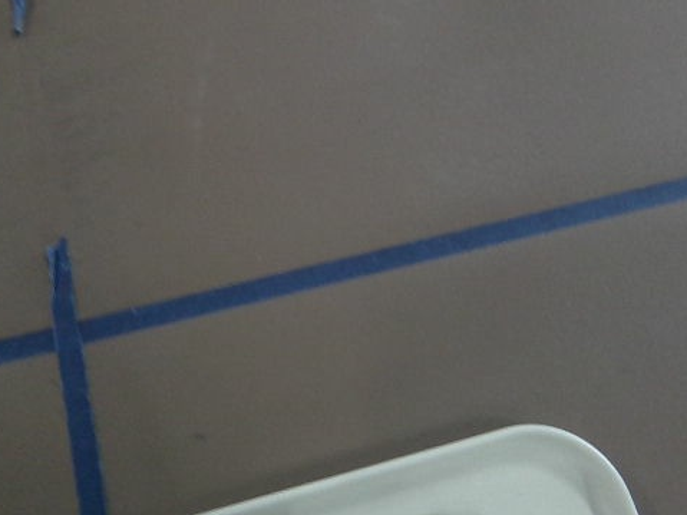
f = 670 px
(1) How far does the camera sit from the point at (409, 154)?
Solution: about 11.3 in
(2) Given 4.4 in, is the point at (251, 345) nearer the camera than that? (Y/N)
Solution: N
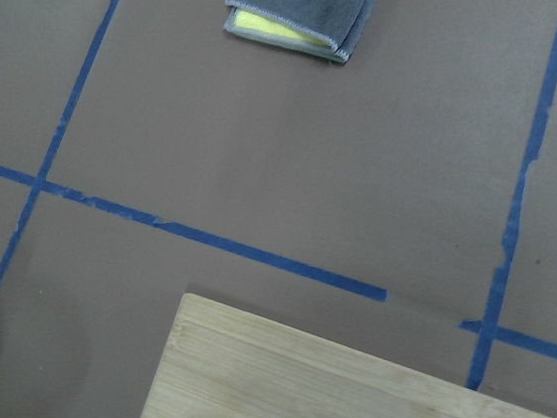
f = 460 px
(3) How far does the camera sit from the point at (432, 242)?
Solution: about 13.6 in
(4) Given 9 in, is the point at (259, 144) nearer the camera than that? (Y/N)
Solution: N
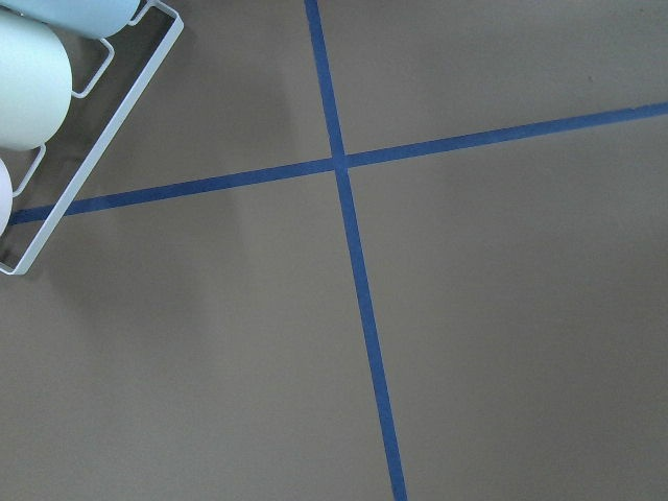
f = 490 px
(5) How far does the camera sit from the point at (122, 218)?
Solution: about 14.1 in
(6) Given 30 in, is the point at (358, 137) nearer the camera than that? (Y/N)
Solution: Y
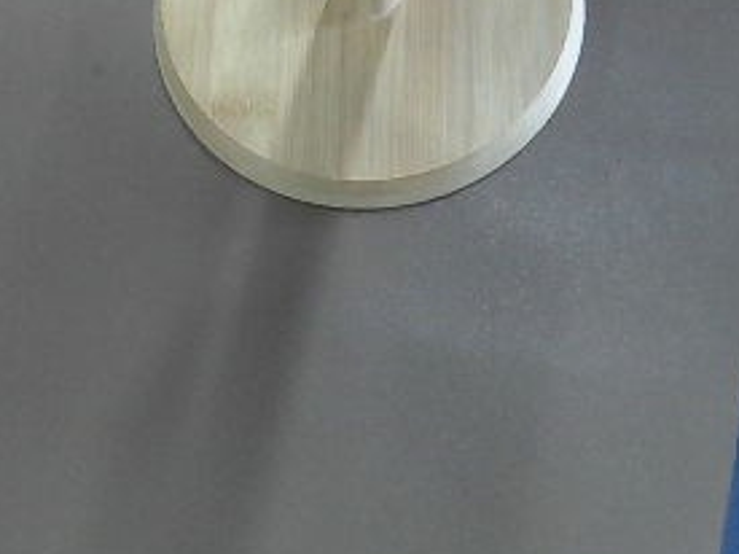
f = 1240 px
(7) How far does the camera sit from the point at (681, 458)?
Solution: about 15.4 in
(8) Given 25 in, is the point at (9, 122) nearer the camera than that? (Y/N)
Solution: Y
